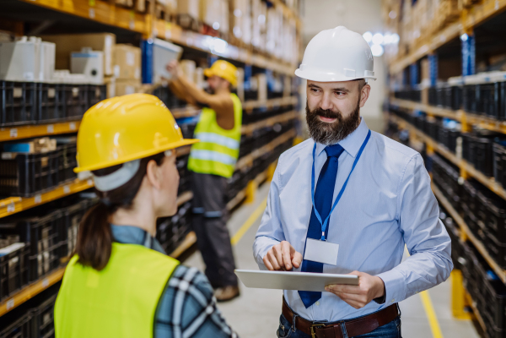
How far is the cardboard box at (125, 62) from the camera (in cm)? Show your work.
Edge pixels: (127, 44), (127, 79)
Real size ≈ 27.7 cm
Size in the image = 79 − 44 = 35 px
Focal length ≈ 500 px
Distance = focal length × real size ÷ size in the image = 500 × 27.7 ÷ 35 = 395.7 cm
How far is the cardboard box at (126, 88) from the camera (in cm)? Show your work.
Edge pixels: (115, 86), (140, 86)
Real size ≈ 20.6 cm
Size in the image = 140 − 115 = 25 px
Distance = focal length × real size ÷ size in the image = 500 × 20.6 ÷ 25 = 412.0 cm
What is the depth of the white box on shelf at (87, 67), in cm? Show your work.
Edge pixels: (90, 47), (90, 83)
Real size ≈ 26.1 cm
Size in the image = 83 − 47 = 36 px
Distance = focal length × real size ÷ size in the image = 500 × 26.1 ÷ 36 = 362.5 cm
